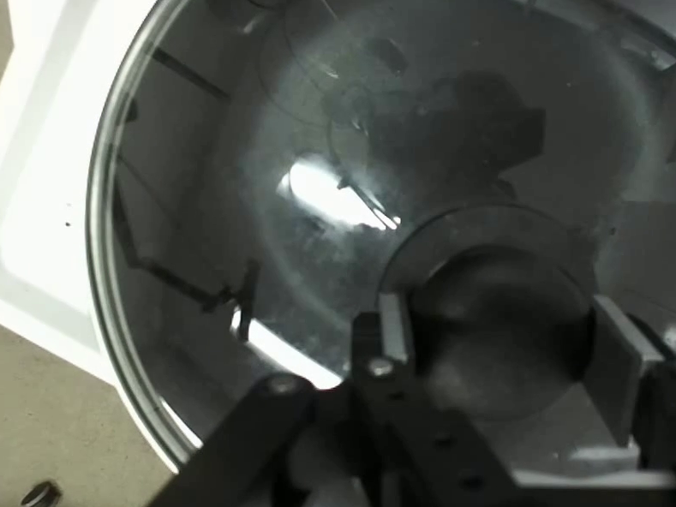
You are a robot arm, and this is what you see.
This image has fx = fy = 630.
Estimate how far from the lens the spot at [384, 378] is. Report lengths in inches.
4.8 in
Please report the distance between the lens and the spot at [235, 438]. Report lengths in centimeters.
10.3 cm
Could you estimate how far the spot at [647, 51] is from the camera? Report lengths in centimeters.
19.9 cm
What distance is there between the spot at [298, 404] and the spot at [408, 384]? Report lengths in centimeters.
2.2 cm
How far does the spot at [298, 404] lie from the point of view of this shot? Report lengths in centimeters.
11.2 cm
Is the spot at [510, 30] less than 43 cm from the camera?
yes
